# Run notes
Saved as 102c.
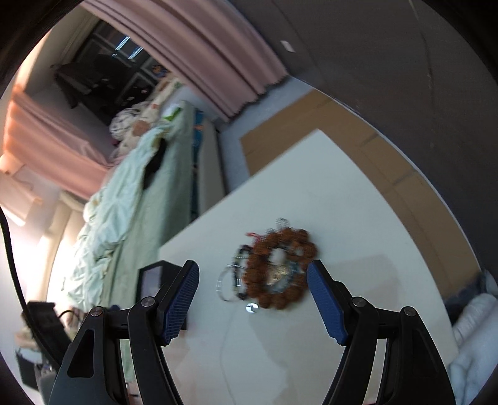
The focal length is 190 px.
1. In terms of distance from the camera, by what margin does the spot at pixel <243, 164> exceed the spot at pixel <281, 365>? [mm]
Roughly 1005 millimetres
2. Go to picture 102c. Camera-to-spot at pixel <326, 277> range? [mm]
Roughly 93 millimetres
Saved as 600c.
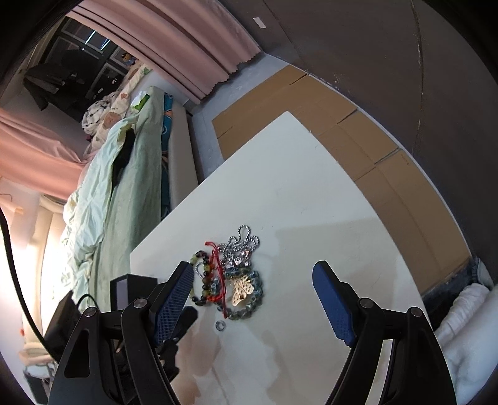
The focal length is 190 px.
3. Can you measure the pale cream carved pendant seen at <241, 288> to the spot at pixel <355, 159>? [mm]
Roughly 623 millimetres
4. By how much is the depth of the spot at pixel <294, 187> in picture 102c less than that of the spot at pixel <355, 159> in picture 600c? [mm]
334 millimetres
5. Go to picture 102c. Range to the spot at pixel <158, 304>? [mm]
Roughly 71 millimetres
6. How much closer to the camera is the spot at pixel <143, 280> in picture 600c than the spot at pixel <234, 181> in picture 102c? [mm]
868 millimetres
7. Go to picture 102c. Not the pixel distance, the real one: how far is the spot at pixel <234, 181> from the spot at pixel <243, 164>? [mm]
Roughly 129 millimetres
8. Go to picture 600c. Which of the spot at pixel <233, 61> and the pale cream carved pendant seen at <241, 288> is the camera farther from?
The spot at pixel <233, 61>
